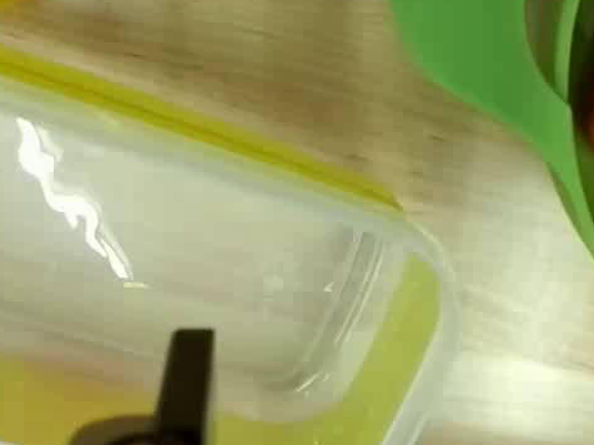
Which of the two, pixel 433,9 or pixel 524,304, is further from the camera?
1. pixel 433,9
2. pixel 524,304
2
pixel 357,393 further than 50 cm from cam
1. No
2. Yes
1
please estimate depth for pixel 446,173
1. 17.8 cm
2. 31.2 cm
3. 10.2 cm
2
